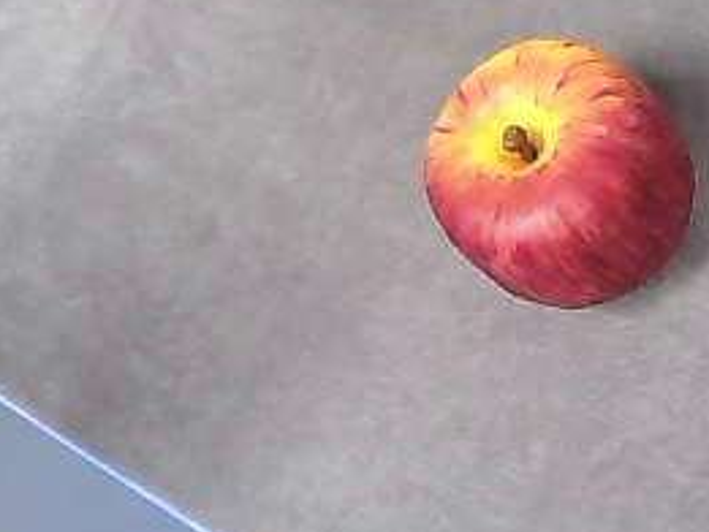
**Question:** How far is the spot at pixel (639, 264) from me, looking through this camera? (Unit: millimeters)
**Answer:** 329

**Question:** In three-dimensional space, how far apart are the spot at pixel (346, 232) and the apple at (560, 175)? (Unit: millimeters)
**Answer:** 113

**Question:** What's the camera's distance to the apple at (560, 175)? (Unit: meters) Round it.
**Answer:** 0.32

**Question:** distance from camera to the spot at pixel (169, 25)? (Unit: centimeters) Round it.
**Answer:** 47

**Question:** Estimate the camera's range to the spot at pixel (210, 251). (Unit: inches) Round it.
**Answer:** 17

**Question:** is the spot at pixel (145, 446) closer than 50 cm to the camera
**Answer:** yes

